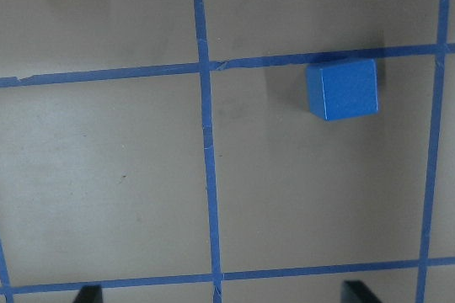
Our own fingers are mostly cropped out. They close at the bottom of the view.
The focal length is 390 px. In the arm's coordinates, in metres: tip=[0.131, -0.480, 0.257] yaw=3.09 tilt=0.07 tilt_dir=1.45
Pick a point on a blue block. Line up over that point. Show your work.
Blue block: pixel (341, 87)
Going straight down, the gripper lands at: (203, 160)
Error right in the image: about 0.121 m
Error up in the image: about 0.075 m
Image right, in the arm's axes = (cos(yaw), sin(yaw)) = (cos(3.09), sin(3.09)) = (-0.999, 0.052)
Image up, in the arm's axes = (-sin(yaw), cos(yaw)) = (-0.052, -0.999)
Move = error right * image right + error up * image up = 0.121 * (-0.999, 0.052) + 0.075 * (-0.052, -0.999) = (-0.125, -0.069) m
Target = tip + move = (0.131, -0.480) + (-0.125, -0.069) = (0.006, -0.549) m
Length of the move = sqrt((-0.125)^2 + (-0.069)^2) = 0.143 m
Lined up before the move (within 0.02 m)? 0.143 >= 0.02, so no
